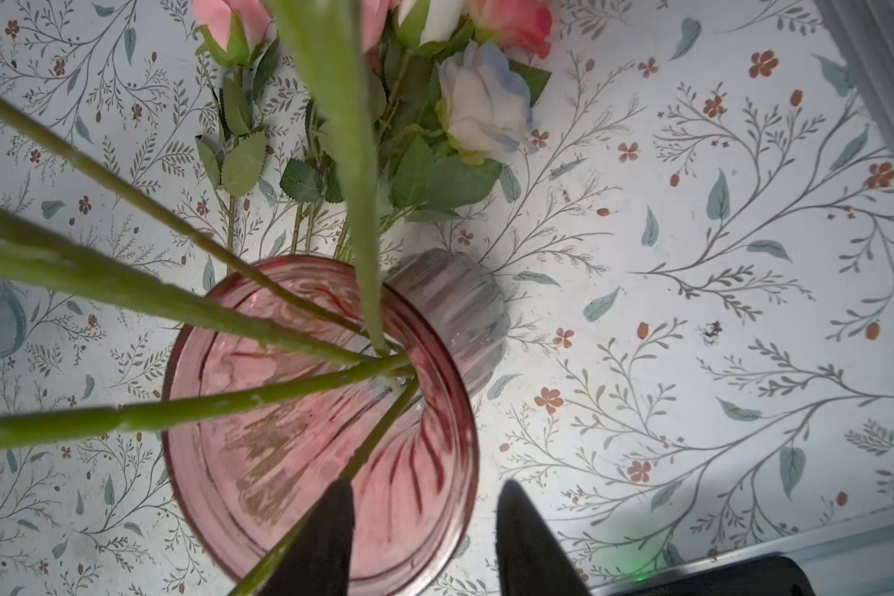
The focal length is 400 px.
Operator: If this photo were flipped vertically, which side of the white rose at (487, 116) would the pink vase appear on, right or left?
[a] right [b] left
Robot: b
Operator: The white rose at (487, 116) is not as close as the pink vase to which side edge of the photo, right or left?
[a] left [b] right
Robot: a
